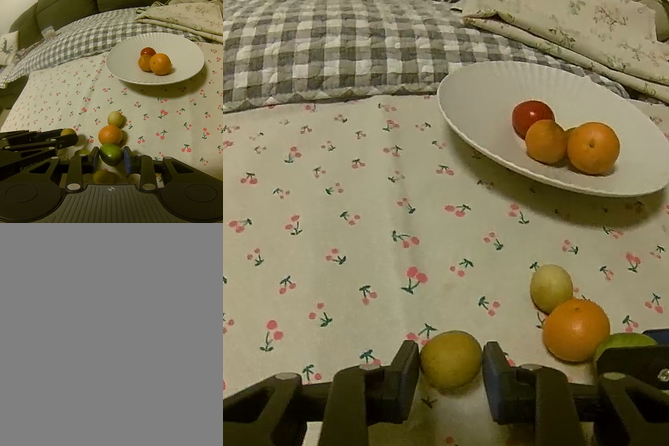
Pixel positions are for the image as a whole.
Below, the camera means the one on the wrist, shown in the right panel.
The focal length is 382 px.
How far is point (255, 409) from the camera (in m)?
0.078
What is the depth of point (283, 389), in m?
0.085
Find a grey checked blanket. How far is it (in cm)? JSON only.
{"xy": [277, 45], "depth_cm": 30.5}
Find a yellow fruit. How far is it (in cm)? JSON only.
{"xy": [451, 359], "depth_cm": 15.1}
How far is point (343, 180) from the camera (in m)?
0.260
